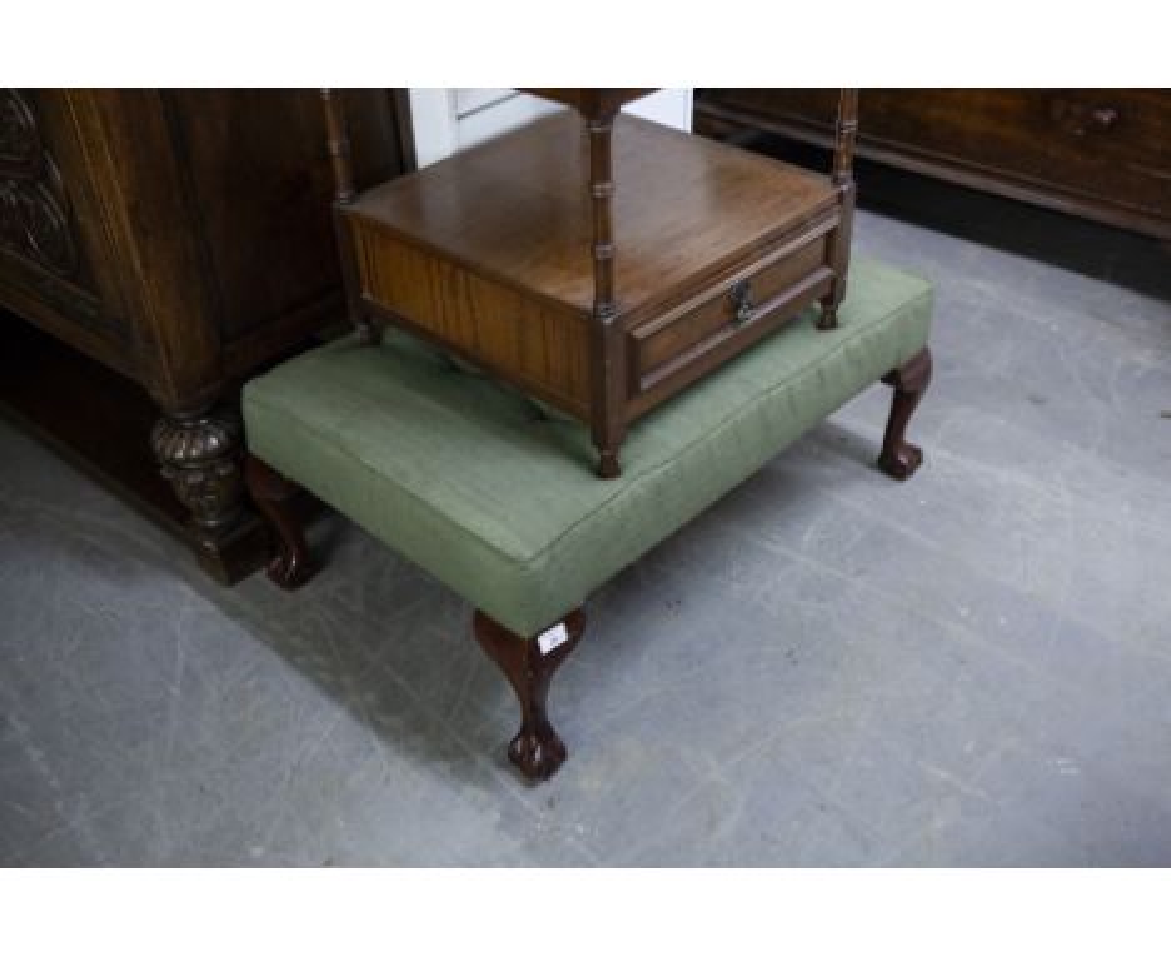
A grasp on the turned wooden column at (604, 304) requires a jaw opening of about 3 cm.
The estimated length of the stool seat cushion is 91 cm.
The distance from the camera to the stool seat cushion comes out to 255 cm.
